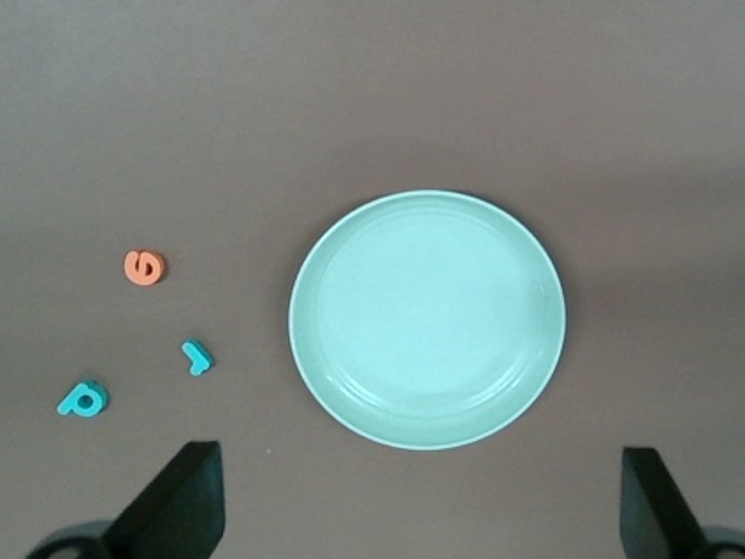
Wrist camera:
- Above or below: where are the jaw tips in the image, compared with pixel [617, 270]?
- below
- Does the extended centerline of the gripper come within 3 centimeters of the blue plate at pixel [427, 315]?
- no
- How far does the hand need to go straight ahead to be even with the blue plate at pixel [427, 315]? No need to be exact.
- 13 inches
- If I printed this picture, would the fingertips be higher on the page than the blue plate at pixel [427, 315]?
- no
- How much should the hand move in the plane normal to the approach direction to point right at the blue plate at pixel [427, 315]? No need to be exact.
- 1 inch left, 2 inches down
